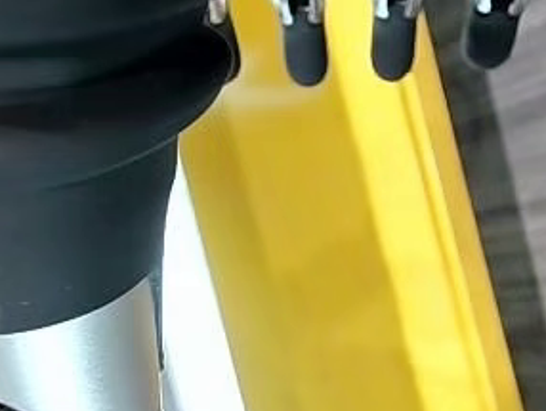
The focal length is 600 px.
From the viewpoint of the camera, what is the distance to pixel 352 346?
67.6 cm

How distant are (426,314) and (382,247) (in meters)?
0.079

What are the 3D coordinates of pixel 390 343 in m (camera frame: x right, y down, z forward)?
(0.124, 0.145, 0.628)

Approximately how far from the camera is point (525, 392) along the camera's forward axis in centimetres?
73.5

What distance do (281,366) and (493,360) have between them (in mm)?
320

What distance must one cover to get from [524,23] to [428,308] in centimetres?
33.4

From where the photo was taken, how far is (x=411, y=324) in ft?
1.959

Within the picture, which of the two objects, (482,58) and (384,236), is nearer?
(482,58)

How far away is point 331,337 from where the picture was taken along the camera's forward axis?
2.301ft

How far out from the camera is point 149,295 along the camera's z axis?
86mm

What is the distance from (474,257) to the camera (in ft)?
1.817

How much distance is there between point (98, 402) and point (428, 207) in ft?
1.602

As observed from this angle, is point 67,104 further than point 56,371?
No

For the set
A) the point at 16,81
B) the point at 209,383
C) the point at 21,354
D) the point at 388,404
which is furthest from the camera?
the point at 209,383

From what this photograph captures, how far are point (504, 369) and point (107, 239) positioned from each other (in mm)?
562

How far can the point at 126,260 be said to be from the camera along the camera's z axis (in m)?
0.078

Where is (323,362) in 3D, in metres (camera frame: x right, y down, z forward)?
(0.062, 0.187, 0.725)

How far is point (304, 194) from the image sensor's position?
0.679m

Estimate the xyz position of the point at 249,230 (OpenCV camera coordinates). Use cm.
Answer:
(-2.8, 3.2, 78.4)

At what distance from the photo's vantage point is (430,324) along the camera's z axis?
0.575 meters

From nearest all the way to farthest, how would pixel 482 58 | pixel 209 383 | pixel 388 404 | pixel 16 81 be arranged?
1. pixel 16 81
2. pixel 482 58
3. pixel 388 404
4. pixel 209 383

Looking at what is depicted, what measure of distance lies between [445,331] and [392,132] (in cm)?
19.7

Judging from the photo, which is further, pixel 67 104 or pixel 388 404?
pixel 388 404
